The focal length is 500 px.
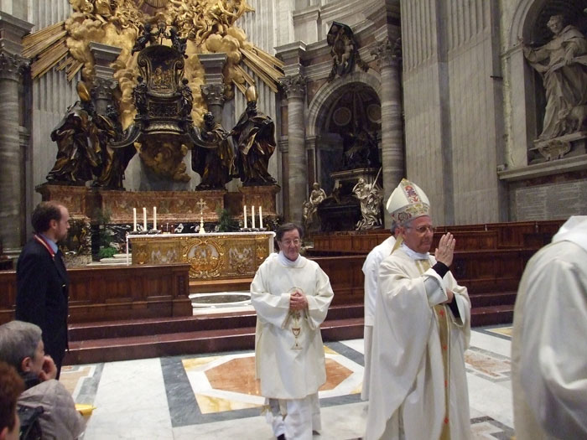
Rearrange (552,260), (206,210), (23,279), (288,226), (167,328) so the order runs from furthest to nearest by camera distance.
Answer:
(206,210) → (167,328) → (288,226) → (23,279) → (552,260)

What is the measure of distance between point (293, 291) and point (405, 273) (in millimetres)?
1050

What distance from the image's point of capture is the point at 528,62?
10867mm

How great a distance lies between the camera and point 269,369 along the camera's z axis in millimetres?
3359

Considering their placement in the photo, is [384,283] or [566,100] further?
[566,100]

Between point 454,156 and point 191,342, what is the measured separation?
345 inches

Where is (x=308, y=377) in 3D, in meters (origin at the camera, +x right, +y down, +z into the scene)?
(0.10, 1.05, 3.33)

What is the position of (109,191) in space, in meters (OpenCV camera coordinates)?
(-5.44, -0.84, 14.73)

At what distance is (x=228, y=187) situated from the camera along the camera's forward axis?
17.9m

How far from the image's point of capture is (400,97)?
15.1 m

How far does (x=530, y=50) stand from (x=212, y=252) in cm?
803

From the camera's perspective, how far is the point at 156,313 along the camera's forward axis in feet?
22.1

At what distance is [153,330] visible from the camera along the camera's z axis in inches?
250

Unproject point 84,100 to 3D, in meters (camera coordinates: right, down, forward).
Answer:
(-5.89, -3.35, 14.02)

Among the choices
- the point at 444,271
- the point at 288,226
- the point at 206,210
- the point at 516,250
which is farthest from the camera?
the point at 206,210

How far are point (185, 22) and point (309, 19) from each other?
4.70m

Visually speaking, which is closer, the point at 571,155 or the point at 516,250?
the point at 516,250

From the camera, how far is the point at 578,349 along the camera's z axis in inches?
47.5

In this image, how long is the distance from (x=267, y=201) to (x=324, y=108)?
16.2 ft

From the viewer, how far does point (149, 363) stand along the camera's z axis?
5.51 m

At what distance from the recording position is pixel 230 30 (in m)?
19.0

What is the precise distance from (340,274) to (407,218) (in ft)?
16.3

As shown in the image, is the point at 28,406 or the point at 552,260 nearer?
the point at 552,260
